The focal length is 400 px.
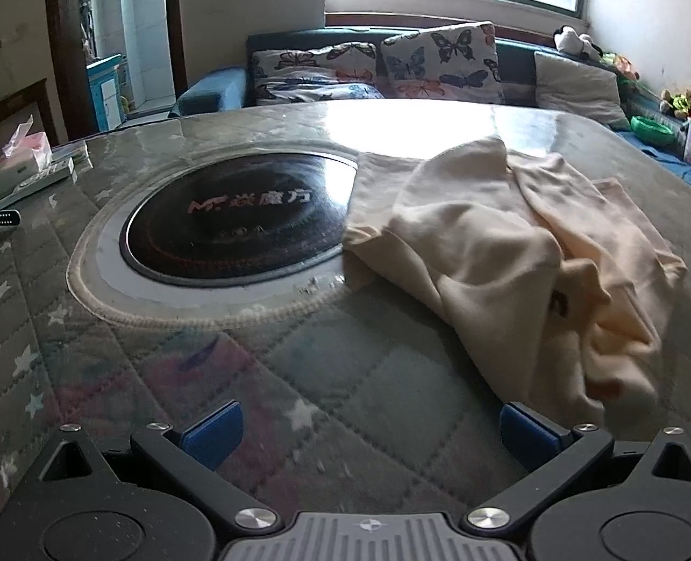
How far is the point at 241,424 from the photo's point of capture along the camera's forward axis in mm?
120

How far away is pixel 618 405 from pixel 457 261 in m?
0.125

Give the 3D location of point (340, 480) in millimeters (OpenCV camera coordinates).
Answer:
(-3, 80, 146)

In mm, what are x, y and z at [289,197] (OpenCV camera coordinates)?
(-50, -73, 342)

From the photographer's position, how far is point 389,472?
0.485 ft

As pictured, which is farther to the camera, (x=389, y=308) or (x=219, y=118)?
(x=219, y=118)

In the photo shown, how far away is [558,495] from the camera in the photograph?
0.061 meters

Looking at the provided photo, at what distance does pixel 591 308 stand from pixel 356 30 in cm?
207.6

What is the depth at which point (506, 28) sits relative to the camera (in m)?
2.030

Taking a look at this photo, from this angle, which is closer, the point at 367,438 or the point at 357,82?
the point at 367,438

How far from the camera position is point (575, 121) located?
0.586m

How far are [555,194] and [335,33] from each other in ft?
6.096

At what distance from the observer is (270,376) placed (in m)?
0.189

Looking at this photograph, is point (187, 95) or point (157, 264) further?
point (187, 95)

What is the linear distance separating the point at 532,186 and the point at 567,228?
0.358 feet

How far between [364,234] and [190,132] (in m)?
0.403

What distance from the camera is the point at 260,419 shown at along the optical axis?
16.9cm

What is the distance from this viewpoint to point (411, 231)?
240 mm

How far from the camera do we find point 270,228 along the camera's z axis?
0.996 feet

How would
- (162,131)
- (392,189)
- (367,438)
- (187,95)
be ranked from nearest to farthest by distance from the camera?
(367,438), (392,189), (162,131), (187,95)

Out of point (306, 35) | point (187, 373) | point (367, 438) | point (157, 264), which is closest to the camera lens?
point (367, 438)

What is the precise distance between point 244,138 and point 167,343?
34.0cm

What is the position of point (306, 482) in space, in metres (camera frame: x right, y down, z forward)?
(-0.017, 0.081, 0.145)
